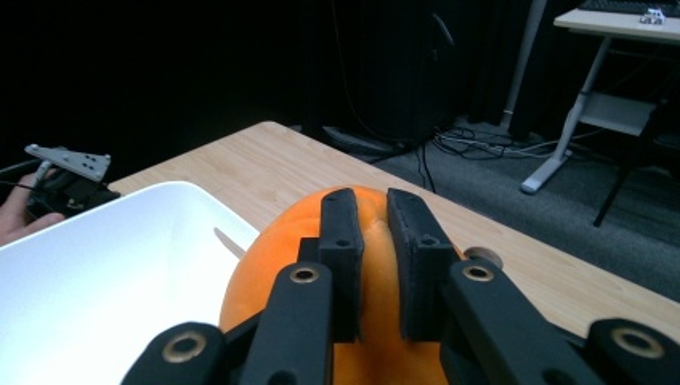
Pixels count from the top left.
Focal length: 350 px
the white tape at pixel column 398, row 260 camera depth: No white tape in view
farther one between the spot at pixel column 619, row 275 and the white tub at pixel column 97, row 281: The spot at pixel column 619, row 275
